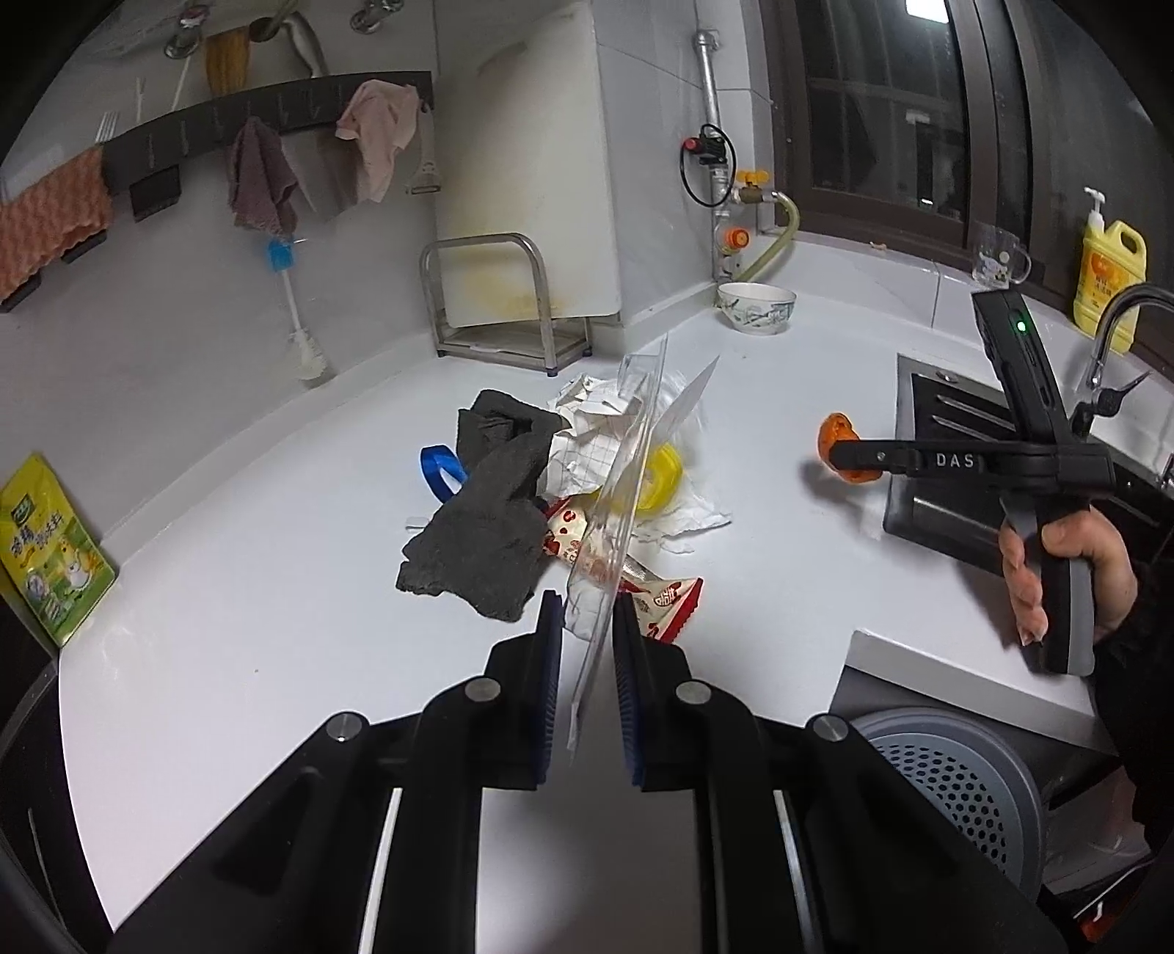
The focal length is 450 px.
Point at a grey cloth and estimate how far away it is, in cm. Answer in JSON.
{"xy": [478, 548], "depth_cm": 25.0}
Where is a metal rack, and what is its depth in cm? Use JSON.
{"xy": [544, 343], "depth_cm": 48.2}
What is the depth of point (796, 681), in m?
0.20
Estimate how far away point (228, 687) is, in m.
0.20
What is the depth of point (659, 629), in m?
0.21
